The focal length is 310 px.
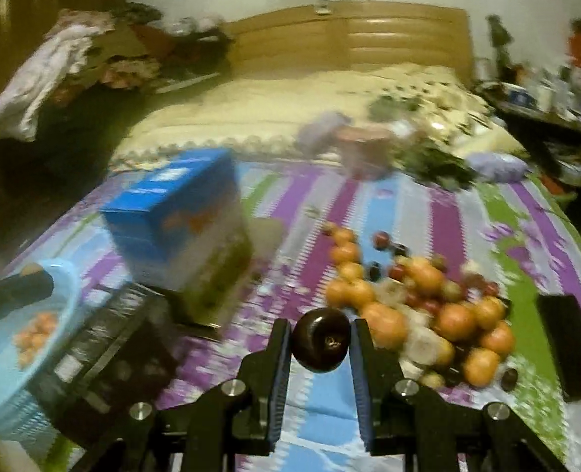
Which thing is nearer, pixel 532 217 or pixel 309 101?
pixel 532 217

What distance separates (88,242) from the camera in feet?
2.044

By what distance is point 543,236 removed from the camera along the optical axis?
396mm

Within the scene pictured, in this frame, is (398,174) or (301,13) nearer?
(398,174)

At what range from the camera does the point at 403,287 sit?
34.6 centimetres

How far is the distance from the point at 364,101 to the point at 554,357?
1012mm

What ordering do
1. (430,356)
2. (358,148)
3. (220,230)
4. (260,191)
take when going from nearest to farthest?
(430,356) < (220,230) < (358,148) < (260,191)

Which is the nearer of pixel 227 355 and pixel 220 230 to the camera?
pixel 227 355

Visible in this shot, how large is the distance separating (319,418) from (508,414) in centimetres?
24.6

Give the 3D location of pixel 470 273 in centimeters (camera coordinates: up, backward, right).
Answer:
(-4.6, -34.6, 23.4)

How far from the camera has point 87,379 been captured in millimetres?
213

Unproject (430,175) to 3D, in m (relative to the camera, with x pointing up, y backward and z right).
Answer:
(0.138, -0.615, 0.305)

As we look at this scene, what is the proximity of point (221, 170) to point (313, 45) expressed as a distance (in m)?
1.544

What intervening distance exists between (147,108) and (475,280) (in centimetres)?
165.4

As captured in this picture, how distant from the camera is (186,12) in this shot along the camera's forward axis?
1.606 metres

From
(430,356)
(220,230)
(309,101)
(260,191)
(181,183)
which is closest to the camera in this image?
(430,356)

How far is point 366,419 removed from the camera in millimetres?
70

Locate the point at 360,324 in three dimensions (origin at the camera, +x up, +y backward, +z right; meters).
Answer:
(-0.033, -0.109, 0.026)

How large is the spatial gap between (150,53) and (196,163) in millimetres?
1494

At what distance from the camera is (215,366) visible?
321 mm

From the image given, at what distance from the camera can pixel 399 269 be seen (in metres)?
0.393

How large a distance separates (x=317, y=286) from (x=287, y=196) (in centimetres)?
27.8

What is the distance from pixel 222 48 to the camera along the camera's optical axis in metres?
1.617
